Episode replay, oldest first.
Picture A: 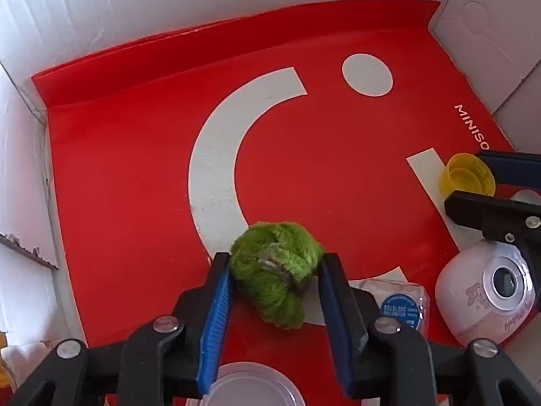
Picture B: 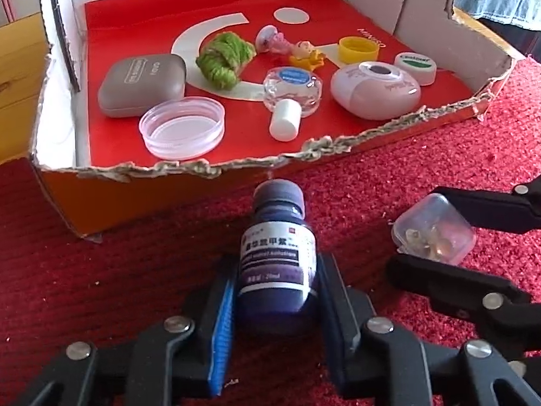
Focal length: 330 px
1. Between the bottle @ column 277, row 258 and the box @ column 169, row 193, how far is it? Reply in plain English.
Looks like 5 centimetres.
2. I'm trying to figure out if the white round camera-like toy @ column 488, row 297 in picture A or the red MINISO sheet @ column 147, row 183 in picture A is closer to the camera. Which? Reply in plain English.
The white round camera-like toy is closer to the camera.
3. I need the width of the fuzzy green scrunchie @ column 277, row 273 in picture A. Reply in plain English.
I'd estimate 3 centimetres.
